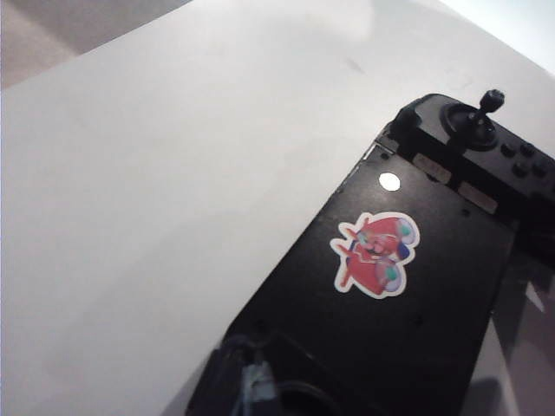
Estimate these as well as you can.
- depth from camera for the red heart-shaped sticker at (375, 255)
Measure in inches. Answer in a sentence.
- Measured from the camera, the red heart-shaped sticker at (375, 255) is 6.2 inches away.
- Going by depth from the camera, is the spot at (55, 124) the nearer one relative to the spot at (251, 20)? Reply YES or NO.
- YES
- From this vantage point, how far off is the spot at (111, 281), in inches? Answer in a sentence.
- From where the picture was taken, the spot at (111, 281) is about 6.0 inches away.
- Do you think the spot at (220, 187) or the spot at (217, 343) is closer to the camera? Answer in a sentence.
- When the spot at (220, 187) and the spot at (217, 343) are compared by distance to the camera, the closer is the spot at (217, 343).
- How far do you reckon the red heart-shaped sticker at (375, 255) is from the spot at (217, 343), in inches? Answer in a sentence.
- From the red heart-shaped sticker at (375, 255) to the spot at (217, 343) it is 2.8 inches.
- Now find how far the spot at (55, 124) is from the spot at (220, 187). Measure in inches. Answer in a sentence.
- The spot at (220, 187) and the spot at (55, 124) are 3.2 inches apart.
